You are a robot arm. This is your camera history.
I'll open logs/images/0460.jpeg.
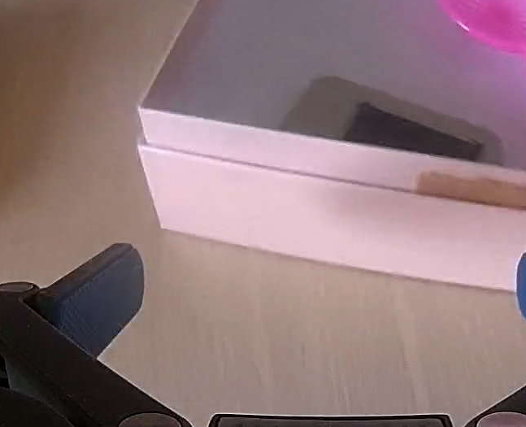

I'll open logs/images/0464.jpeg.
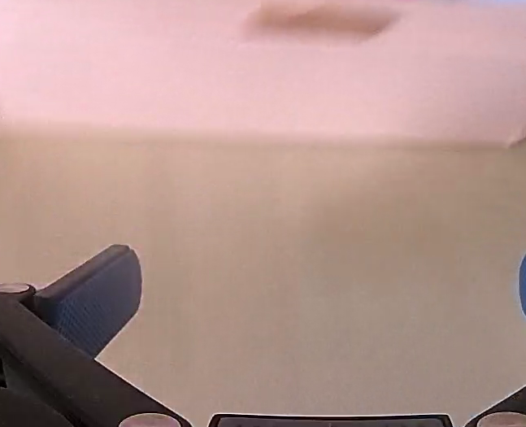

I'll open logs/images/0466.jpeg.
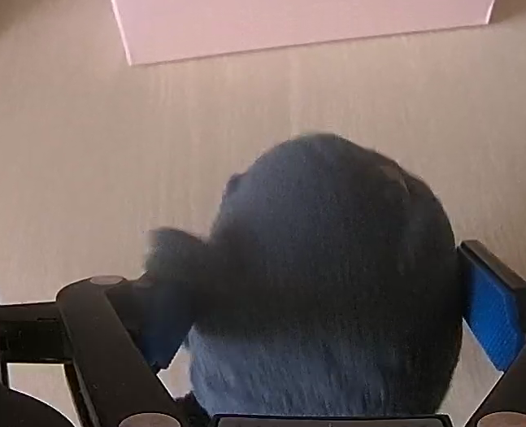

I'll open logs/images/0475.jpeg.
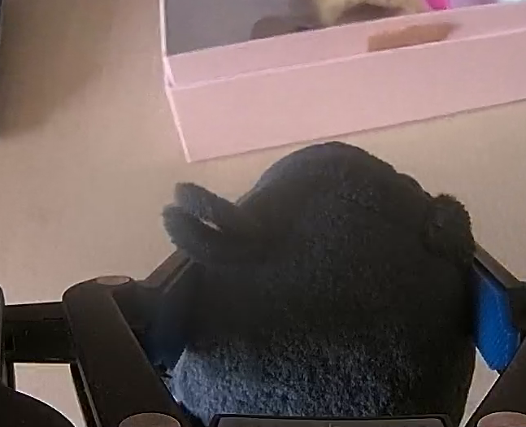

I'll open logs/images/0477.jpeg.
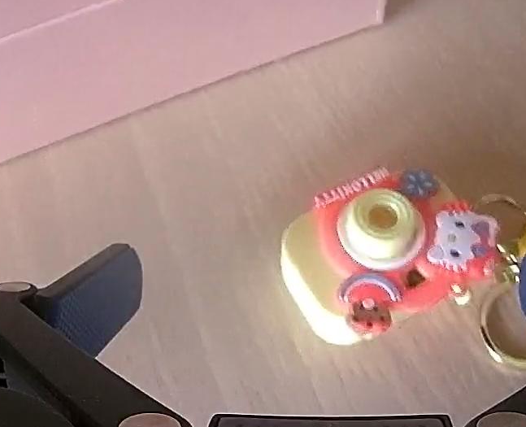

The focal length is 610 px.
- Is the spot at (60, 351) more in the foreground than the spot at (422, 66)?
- Yes
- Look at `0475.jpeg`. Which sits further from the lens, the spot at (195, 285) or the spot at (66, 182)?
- The spot at (66, 182)
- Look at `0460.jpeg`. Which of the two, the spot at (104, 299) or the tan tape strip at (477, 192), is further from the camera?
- The tan tape strip at (477, 192)
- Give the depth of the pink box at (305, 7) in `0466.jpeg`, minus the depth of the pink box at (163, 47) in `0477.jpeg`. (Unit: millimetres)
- 86 millimeters
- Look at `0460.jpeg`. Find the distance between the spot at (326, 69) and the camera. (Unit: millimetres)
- About 272 millimeters
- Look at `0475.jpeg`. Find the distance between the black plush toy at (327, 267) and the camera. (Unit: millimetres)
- About 113 millimeters
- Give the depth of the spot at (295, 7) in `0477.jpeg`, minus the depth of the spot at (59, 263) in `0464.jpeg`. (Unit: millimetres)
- 30 millimeters
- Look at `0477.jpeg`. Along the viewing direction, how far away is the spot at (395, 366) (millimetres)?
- About 166 millimeters
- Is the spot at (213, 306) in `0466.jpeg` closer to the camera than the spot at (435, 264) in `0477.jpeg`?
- Yes
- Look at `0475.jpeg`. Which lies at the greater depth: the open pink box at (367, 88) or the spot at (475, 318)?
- The open pink box at (367, 88)
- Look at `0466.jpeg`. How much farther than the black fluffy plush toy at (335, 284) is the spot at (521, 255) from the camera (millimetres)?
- About 127 millimeters
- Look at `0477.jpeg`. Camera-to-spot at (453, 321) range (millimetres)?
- About 172 millimeters
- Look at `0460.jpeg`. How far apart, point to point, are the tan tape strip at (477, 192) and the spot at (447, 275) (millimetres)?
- About 47 millimeters
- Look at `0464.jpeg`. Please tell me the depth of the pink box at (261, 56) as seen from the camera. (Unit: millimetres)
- About 172 millimeters
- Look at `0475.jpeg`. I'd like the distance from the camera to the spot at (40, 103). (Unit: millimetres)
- About 341 millimeters
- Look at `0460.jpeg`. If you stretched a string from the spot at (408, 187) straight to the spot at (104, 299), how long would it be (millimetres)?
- About 101 millimeters
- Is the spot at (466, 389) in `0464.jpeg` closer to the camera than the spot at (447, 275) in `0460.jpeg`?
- Yes
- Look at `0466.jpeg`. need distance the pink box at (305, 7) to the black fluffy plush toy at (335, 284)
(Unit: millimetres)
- About 212 millimeters
